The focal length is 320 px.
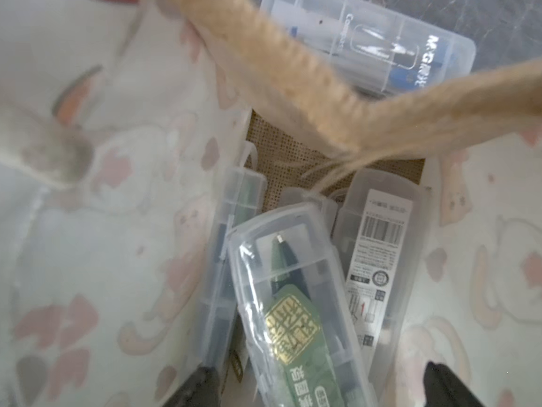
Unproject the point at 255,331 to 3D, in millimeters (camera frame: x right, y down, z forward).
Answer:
(-5, 50, 136)

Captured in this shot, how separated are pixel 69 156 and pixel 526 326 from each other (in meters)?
0.133

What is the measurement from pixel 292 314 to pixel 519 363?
0.082 m

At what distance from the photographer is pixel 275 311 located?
13.4 cm

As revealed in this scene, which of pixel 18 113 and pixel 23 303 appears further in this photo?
pixel 23 303

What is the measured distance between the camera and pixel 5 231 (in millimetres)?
78

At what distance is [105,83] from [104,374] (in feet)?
0.303

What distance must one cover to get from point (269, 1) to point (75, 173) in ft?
0.497

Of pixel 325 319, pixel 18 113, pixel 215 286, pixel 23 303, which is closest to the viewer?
pixel 18 113

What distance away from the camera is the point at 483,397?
0.337ft

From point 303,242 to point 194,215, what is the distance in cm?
5.1

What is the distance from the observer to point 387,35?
0.169 m

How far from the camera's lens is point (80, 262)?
0.101 meters

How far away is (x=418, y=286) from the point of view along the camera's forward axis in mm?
152

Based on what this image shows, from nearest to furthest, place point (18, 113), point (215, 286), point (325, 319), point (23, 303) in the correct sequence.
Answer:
point (18, 113)
point (23, 303)
point (325, 319)
point (215, 286)

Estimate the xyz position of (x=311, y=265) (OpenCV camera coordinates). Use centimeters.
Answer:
(1.9, 2.5, 13.7)

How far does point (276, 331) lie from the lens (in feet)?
0.440

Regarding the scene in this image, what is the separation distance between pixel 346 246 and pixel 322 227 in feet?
0.067

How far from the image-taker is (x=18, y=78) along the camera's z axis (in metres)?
0.065

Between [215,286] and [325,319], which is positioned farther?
[215,286]

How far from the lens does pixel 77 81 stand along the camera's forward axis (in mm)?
75

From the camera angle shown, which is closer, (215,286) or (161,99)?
(161,99)

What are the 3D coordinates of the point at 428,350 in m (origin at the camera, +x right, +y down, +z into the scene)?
(0.074, 0.065, 0.138)
